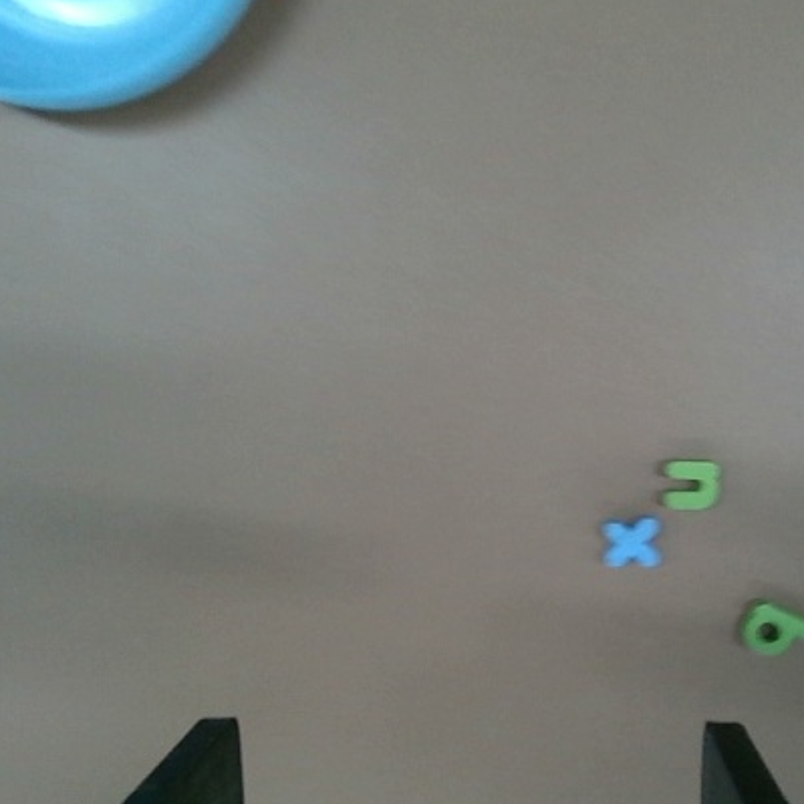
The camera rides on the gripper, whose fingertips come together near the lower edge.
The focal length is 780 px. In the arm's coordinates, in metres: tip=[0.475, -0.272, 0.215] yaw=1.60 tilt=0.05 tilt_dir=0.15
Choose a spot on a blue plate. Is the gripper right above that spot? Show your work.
Blue plate: at (37, 43)
Going straight down, the gripper lands at: (496, 534)
Gap right in the picture ≈ -0.193 m
Gap up in the picture ≈ 0.224 m
Picture right, in the arm's axes = (cos(yaw), sin(yaw)) = (cos(1.60), sin(1.60)) = (-0.029, 1.000)
Picture up, in the arm's axes = (-sin(yaw), cos(yaw)) = (-1.000, -0.029)
Move = gap right × picture right + gap up × picture up = -0.193 × (-0.029, 1.000) + 0.224 × (-1.000, -0.029) = (-0.218, -0.199) m
New position = tip + move = (0.475, -0.272) + (-0.218, -0.199) = (0.257, -0.471) m
Length of the move = √((-0.218)² + (-0.199)²) = 0.295 m
Lined up (within 0.02 m)? 0.295 ≥ 0.02, so no
